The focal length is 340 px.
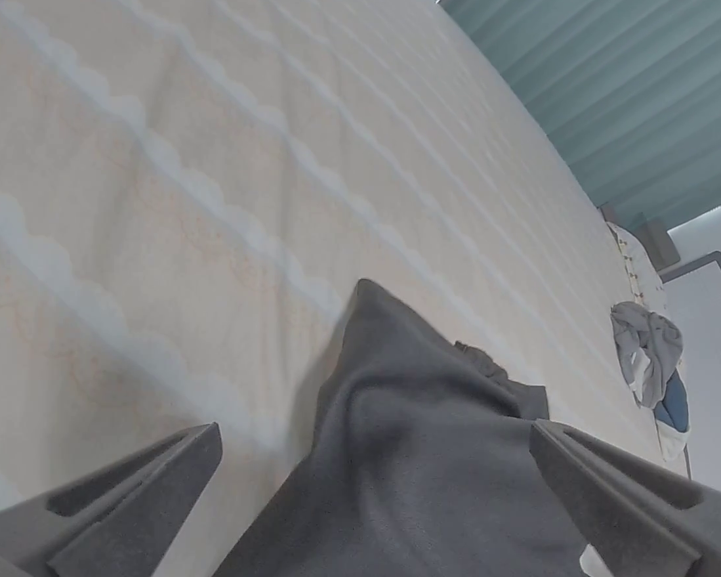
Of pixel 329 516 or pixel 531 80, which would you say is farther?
pixel 531 80

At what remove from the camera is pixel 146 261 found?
5.08 inches

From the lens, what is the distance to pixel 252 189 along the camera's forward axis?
0.583 ft

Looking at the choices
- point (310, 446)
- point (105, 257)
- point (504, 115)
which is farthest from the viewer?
point (504, 115)

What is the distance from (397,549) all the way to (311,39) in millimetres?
390

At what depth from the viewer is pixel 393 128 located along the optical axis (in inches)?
12.02

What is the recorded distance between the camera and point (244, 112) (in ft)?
0.63

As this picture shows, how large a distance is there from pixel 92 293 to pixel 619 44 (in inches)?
69.80

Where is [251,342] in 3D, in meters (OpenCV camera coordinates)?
(-0.049, 0.025, 0.150)

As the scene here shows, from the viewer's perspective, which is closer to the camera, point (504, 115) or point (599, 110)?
point (504, 115)

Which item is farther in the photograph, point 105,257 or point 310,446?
point 310,446

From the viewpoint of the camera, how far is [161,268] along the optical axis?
13.3cm

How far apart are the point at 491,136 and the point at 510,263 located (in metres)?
0.29

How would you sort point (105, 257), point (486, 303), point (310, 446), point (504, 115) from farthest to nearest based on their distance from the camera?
1. point (504, 115)
2. point (486, 303)
3. point (310, 446)
4. point (105, 257)

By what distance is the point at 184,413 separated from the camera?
4.69 inches

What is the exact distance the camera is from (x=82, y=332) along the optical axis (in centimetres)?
10.4

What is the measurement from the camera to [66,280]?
10.5 centimetres

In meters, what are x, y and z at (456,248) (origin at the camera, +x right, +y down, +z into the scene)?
(0.085, -0.035, 0.296)

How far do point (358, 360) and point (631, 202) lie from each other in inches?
80.85

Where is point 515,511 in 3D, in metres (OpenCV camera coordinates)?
(0.094, 0.140, 0.178)

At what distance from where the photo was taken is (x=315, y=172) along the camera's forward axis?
21.4cm

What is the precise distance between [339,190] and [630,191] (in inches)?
76.42

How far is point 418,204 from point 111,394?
25.1cm
